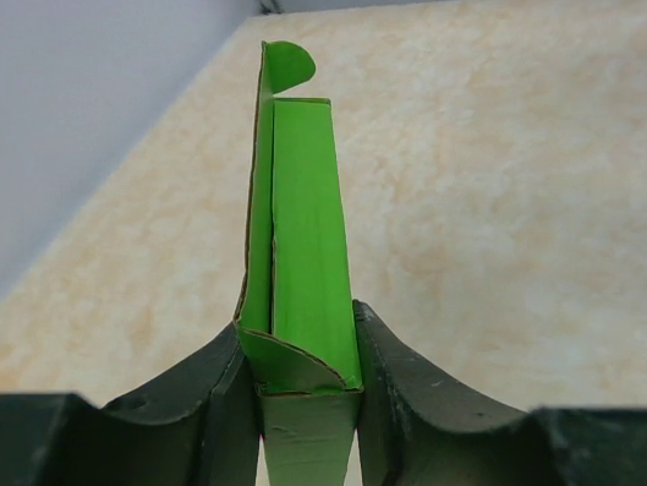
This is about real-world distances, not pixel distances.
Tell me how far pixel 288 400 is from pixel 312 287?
3.0 centimetres

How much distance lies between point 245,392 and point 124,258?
1.657 ft

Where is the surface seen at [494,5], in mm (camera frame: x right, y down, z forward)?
(208, -288, 590)

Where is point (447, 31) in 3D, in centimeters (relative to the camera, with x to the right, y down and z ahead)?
(15.1, -25.9, 59.5)

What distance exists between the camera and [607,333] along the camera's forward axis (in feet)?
1.054

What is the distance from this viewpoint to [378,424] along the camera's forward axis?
7.7cm

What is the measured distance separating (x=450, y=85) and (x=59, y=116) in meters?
0.492

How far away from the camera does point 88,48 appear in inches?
24.57

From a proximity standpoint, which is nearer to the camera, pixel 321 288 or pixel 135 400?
pixel 135 400

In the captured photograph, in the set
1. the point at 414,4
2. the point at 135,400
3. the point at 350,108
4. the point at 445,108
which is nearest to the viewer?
the point at 135,400

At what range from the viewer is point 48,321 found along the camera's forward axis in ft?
1.744

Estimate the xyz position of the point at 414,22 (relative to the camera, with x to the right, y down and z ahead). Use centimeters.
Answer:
(11.8, -28.8, 63.3)

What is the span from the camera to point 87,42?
0.620m

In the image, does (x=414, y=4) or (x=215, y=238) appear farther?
(x=414, y=4)

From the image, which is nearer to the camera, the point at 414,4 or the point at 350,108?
the point at 350,108

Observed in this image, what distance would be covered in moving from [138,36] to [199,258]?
0.385 metres

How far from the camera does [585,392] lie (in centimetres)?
30.4

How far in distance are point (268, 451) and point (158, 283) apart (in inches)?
15.95

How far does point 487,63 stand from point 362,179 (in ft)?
0.644

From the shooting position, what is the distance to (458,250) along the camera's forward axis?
0.400 m

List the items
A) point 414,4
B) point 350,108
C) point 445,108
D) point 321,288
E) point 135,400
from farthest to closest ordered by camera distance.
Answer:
point 414,4 > point 350,108 > point 445,108 > point 321,288 > point 135,400

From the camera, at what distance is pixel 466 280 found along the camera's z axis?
381 millimetres

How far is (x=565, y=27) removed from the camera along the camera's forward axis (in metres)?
0.520
